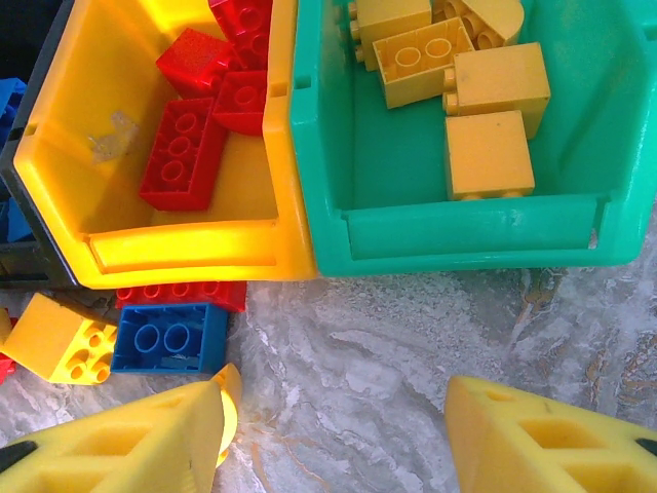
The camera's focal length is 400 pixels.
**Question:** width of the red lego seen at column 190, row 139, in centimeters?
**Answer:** 3.8 centimeters

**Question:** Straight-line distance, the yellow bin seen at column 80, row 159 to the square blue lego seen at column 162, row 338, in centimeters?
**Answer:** 9.4 centimeters

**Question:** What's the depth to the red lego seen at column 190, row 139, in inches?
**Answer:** 8.9 inches

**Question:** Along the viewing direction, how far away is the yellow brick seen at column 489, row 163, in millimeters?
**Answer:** 166 millimeters

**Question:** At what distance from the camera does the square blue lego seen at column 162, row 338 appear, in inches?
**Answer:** 7.5 inches

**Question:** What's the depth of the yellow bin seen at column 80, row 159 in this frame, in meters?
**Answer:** 0.189 meters

